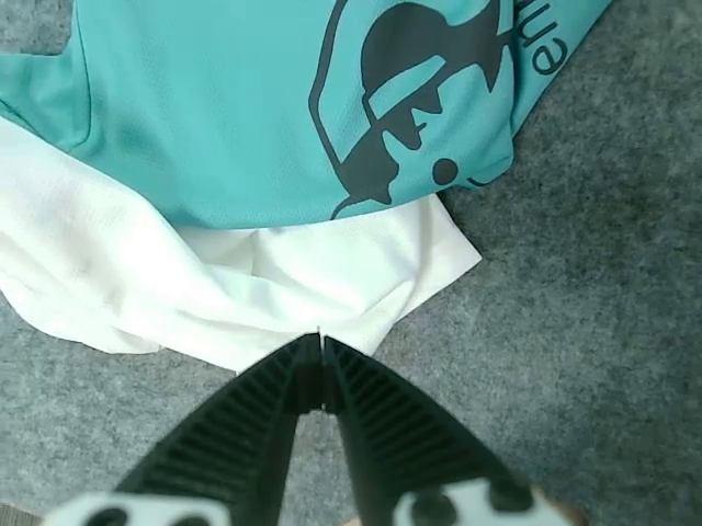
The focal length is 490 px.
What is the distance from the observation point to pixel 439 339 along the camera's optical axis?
21.8 centimetres

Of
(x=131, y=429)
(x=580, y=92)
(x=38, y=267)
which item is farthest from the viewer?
(x=131, y=429)

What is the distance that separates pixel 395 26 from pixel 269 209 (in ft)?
0.256

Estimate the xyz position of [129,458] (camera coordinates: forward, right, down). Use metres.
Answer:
(0.243, -0.107, 0.095)

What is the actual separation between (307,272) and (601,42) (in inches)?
5.82

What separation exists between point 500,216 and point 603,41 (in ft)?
0.258

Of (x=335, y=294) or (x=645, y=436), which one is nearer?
(x=335, y=294)

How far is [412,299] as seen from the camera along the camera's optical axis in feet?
0.684

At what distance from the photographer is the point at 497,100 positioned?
0.577 ft

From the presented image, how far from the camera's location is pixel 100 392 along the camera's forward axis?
9.51 inches

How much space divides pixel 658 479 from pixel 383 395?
0.179 meters

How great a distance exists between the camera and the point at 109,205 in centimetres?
16.7

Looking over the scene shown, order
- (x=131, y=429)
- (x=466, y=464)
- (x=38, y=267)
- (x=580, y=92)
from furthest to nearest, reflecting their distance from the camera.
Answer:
(x=131, y=429), (x=580, y=92), (x=38, y=267), (x=466, y=464)

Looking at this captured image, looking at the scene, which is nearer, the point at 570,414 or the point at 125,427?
the point at 570,414

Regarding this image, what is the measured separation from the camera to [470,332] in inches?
8.50

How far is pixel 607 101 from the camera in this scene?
19.9 centimetres

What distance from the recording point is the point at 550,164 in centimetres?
20.5

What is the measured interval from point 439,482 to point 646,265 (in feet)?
0.548

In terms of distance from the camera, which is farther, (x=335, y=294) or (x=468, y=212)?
(x=468, y=212)

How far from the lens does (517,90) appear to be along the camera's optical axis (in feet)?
0.620

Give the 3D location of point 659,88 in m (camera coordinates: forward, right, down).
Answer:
(0.196, 0.123, -0.070)

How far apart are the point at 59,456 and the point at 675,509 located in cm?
28.9

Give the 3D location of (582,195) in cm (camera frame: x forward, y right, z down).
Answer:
(20.5, 9.7, -2.8)
